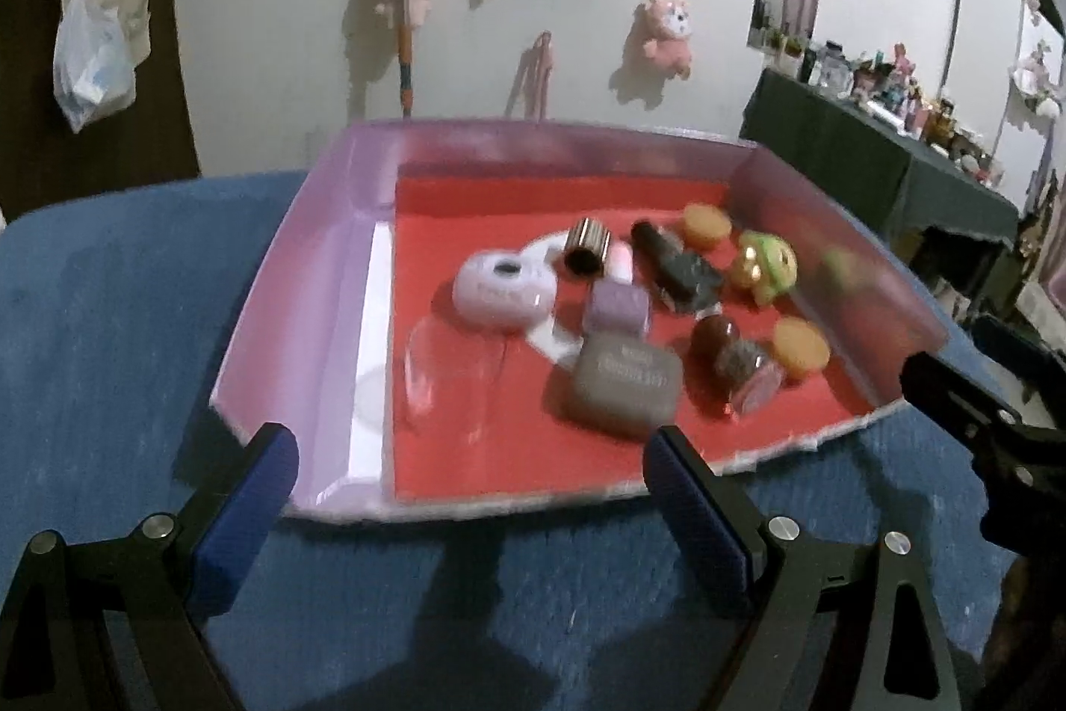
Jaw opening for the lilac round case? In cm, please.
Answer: 5.0
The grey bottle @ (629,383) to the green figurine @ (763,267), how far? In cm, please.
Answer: 13.5
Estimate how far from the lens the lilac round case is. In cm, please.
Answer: 21.8
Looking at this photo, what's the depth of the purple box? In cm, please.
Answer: 21.3
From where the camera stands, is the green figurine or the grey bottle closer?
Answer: grey bottle
